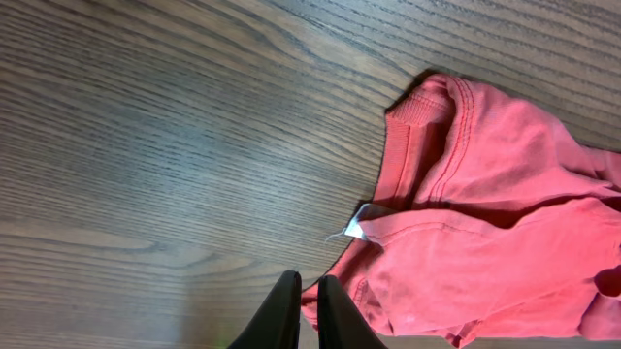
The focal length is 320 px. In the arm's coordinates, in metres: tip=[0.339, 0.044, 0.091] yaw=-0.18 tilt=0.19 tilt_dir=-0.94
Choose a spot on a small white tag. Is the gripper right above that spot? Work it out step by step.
Small white tag: at (372, 211)
Going straight down, the gripper lands at: (285, 137)
Offset right in the image: about 0.055 m
Offset up in the image: about -0.056 m
Image right, in the arm's axes = (cos(yaw), sin(yaw)) = (cos(-0.18), sin(-0.18)) = (0.984, -0.179)
Image up, in the arm's axes = (-sin(yaw), cos(yaw)) = (0.179, 0.984)
Move = offset right * image right + offset up * image up = 0.055 * (0.984, -0.179) + (-0.056) * (0.179, 0.984) = (0.044, -0.065) m
Goal = tip + move = (0.339, 0.044) + (0.044, -0.065) = (0.383, -0.021) m
Distance to move = sqrt(0.044^2 + (-0.065)^2) = 0.078 m
Lined up (within 0.02 m)? 0.078 >= 0.02, so no
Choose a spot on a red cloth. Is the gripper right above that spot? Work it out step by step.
Red cloth: at (486, 265)
Going straight down, the gripper lands at: (285, 137)
Offset right in the image: about 0.156 m
Offset up in the image: about -0.117 m
Image right, in the arm's axes = (cos(yaw), sin(yaw)) = (cos(-0.18), sin(-0.18)) = (0.984, -0.179)
Image up, in the arm's axes = (-sin(yaw), cos(yaw)) = (0.179, 0.984)
Move = offset right * image right + offset up * image up = 0.156 * (0.984, -0.179) + (-0.117) * (0.179, 0.984) = (0.133, -0.143) m
Goal = tip + move = (0.339, 0.044) + (0.133, -0.143) = (0.472, -0.099) m
Distance to move = sqrt(0.133^2 + (-0.143)^2) = 0.195 m
Lined up (within 0.02 m)? 0.195 >= 0.02, so no
